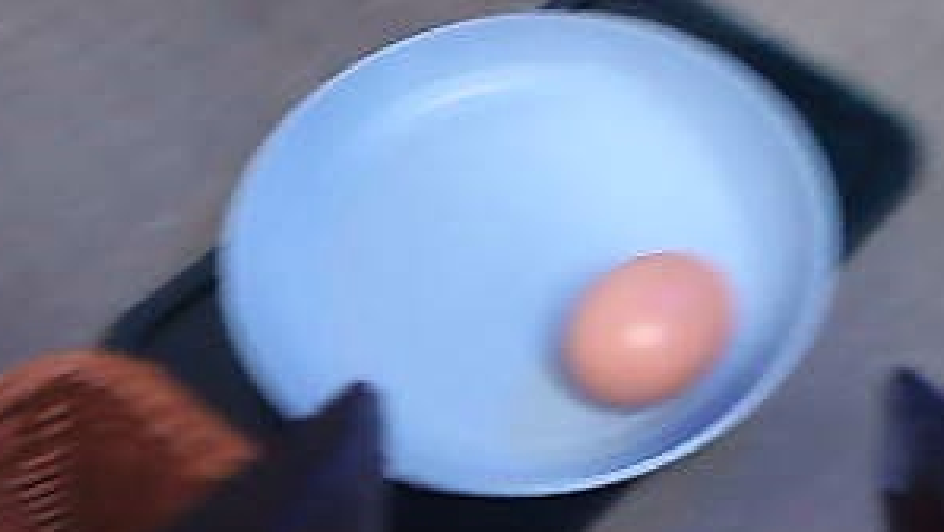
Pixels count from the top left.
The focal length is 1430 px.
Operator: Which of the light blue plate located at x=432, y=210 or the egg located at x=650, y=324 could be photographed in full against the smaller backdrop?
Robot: the egg
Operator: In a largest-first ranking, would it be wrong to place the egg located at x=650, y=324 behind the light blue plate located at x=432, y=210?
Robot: no
